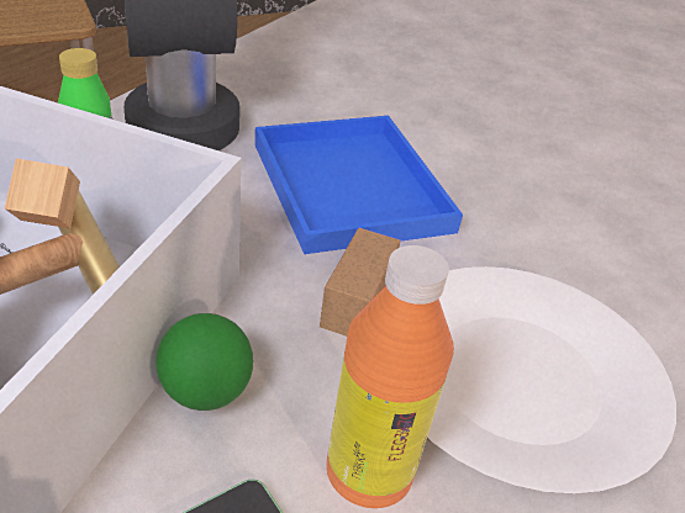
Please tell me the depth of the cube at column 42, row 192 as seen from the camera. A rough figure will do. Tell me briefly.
0.47 m from the camera.

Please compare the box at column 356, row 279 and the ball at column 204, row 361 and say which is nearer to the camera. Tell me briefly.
I'd say the ball.

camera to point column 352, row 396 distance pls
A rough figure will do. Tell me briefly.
Roughly 0.40 m.

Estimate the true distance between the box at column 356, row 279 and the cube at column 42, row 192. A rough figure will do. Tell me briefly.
0.24 m or so.

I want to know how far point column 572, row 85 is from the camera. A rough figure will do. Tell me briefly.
Roughly 0.95 m.

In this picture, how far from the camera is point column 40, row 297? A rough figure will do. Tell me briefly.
0.55 m, roughly.

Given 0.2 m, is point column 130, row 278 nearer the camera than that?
Nope

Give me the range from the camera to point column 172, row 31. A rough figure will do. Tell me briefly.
Point column 172, row 31 sits about 0.65 m away.

